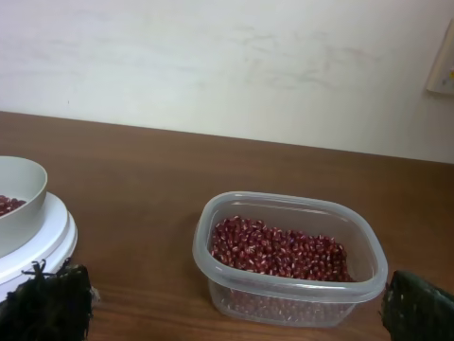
You're trying to reach the tub near column 288, row 283. Move left or right? Use a full sentence.
In this image, the tub near column 288, row 283 sits on the gripper's right.
With 7 centimeters more along my pointing direction, would I still be short of the tub near column 288, row 283?
Yes.
In the gripper frame, what's the up/down move from the current aim to the tub near column 288, row 283? Use a full sentence.
From the hand camera's perspective, the tub near column 288, row 283 is offset from the gripper centerline by 9.6 centimeters down.
